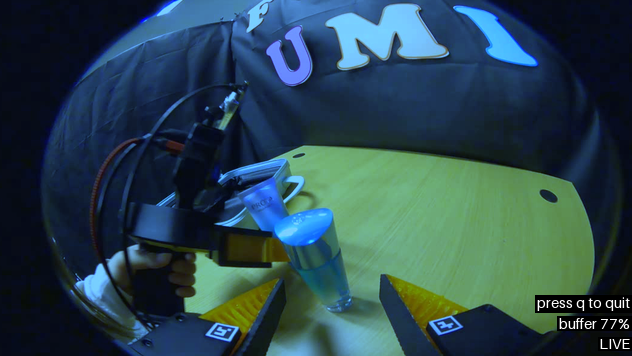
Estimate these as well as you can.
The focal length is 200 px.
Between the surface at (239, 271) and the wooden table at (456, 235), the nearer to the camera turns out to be the wooden table at (456, 235).
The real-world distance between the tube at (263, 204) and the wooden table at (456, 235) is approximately 11.2 inches.
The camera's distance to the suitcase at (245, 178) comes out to 22.8 inches.
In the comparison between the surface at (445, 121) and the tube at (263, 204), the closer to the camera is the tube at (263, 204).
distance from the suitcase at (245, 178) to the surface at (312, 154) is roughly 12.8 inches
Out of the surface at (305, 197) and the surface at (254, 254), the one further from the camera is the surface at (305, 197).
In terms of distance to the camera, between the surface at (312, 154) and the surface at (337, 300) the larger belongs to the surface at (312, 154).
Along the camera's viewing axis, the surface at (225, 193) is 21.6 inches out.
